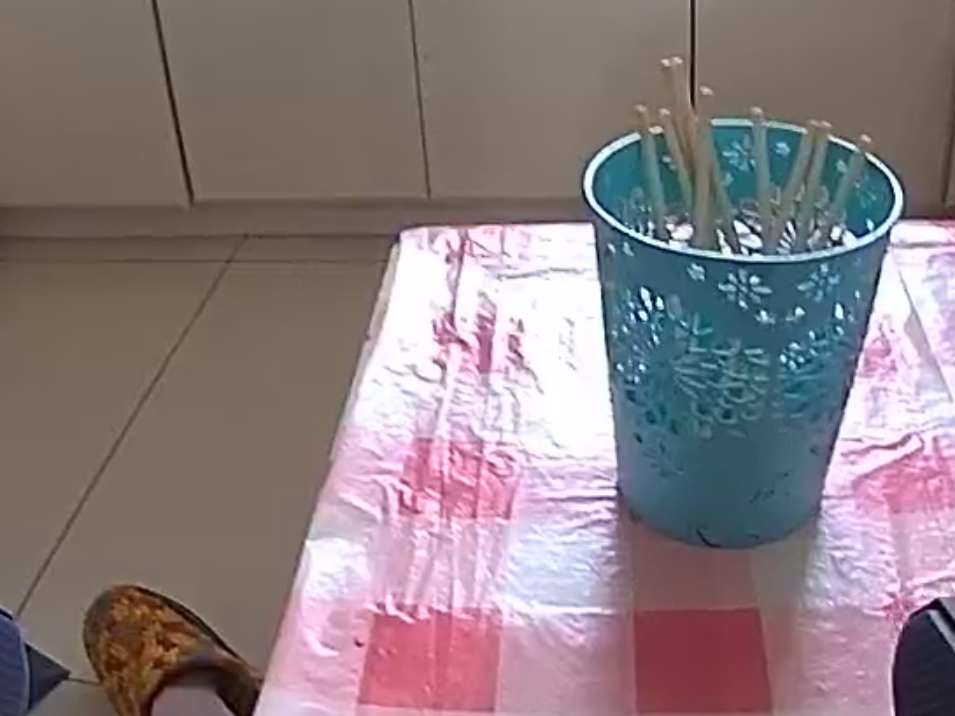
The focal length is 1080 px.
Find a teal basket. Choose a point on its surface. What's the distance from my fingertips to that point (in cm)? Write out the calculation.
Where the fingertips would meet: pixel (450, 587), depth ≈ 13.1 cm
Teal basket: pixel (728, 349), depth ≈ 40.9 cm
Ahead = object depth - fingertip depth = 40.9 - 13.1 = 27.8 cm
Right of the fingertips ≈ 10.7 cm
Down from the fingertips ≈ -1.8 cm
Distance = √(ahead² + right² + down²) = √(27.8² + 10.7² + (-1.8)²) = 29.8 cm
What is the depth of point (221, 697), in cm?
87.1
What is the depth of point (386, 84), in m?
1.48
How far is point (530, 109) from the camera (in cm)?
146.6
